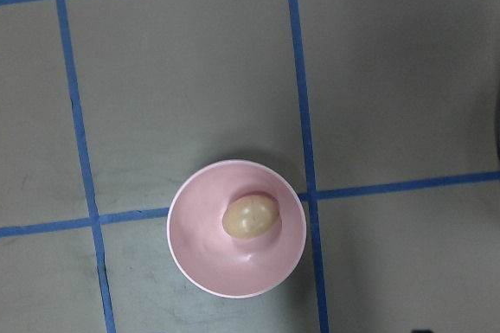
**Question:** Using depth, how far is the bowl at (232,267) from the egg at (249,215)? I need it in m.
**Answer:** distance from the bowl at (232,267) to the egg at (249,215) is roughly 0.06 m

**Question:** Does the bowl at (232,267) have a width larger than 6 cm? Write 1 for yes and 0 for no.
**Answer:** 1

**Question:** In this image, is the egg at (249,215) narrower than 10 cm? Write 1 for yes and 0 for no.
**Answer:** 1

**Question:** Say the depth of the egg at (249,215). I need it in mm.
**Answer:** The distance between the lens and the egg at (249,215) is 407 mm.

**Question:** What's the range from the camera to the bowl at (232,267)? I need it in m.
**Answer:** The bowl at (232,267) lies at roughly 0.43 m from the camera.

